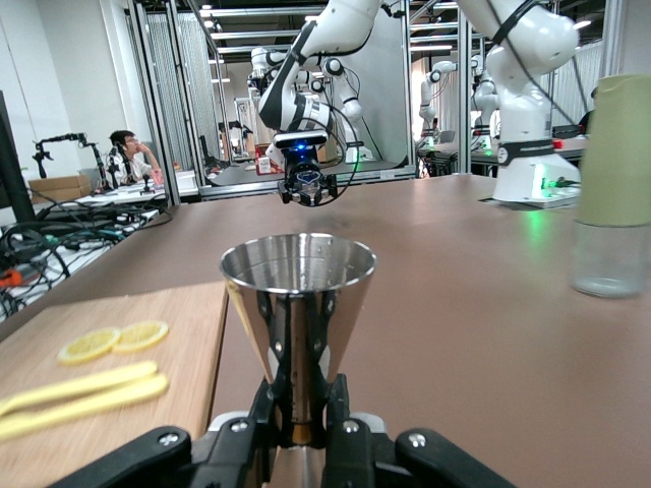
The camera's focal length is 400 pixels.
pixel (421, 320) vs pixel (50, 454), which is further away
Pixel (421, 320)
Let me know the depth of pixel (332, 426). (in inches)
4.7 in
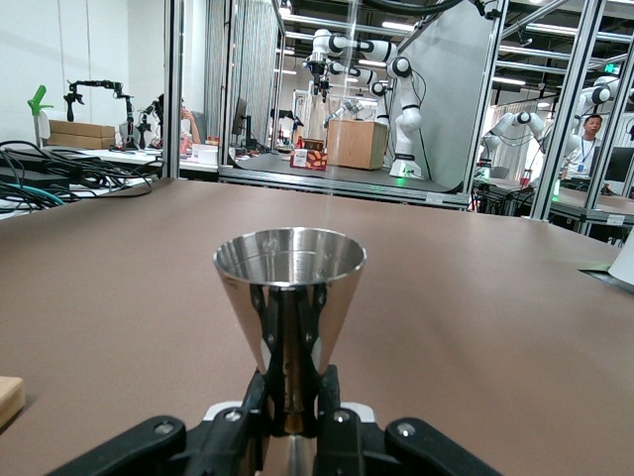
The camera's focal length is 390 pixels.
pixel (322, 367) vs pixel (305, 211), which is further away
Pixel (305, 211)
Let me know the depth of pixel (553, 141). (in inches)
45.4 in
